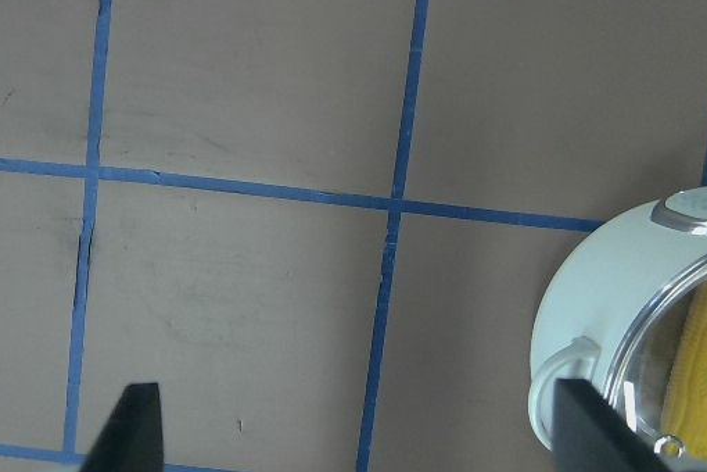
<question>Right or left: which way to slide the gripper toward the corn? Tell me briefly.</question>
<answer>right</answer>
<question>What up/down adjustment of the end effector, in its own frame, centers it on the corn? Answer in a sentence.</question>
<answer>It's 129 millimetres down.</answer>
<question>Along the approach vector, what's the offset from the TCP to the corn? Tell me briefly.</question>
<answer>The corn: 259 millimetres.</answer>
